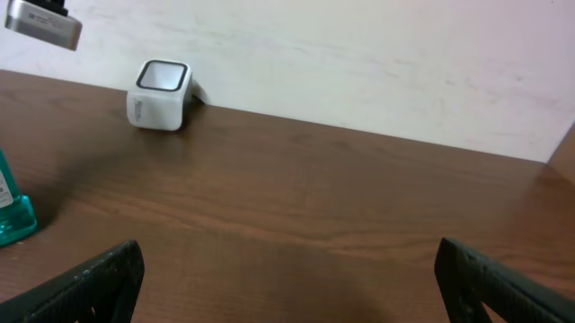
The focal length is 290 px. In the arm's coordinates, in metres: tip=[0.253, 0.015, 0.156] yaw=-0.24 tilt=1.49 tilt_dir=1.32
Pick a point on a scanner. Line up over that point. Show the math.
Scanner: at (161, 94)
Spot straight below the gripper: below the picture
Error right in the picture ≈ -0.192 m
Error up in the picture ≈ 0.386 m
Picture right, in the arm's axes = (cos(yaw), sin(yaw)) = (cos(-0.24), sin(-0.24)) = (0.971, -0.238)
Picture up, in the arm's axes = (-sin(yaw), cos(yaw)) = (0.238, 0.971)
Move = error right × picture right + error up × picture up = -0.192 × (0.971, -0.238) + 0.386 × (0.238, 0.971) = (-0.095, 0.421) m
Goal = tip + move = (0.253, 0.015) + (-0.095, 0.421) = (0.158, 0.436) m
Distance to move = √((-0.095)² + 0.421²) = 0.432 m
Lined up before moving (within 0.02 m)? 0.432 ≥ 0.02, so no
